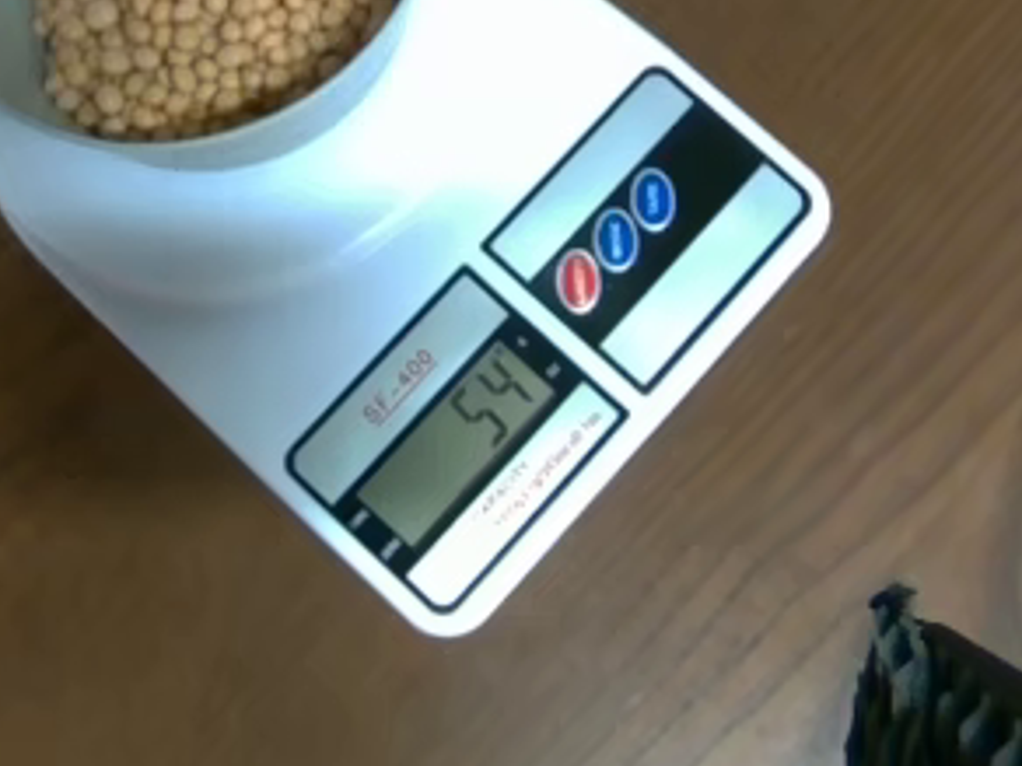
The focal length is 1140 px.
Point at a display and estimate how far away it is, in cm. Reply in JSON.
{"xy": [456, 442], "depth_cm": 28.0}
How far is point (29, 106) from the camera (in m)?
0.263
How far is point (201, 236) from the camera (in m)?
0.278
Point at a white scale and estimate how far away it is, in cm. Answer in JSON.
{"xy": [435, 302], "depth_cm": 28.6}
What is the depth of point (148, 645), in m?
0.292
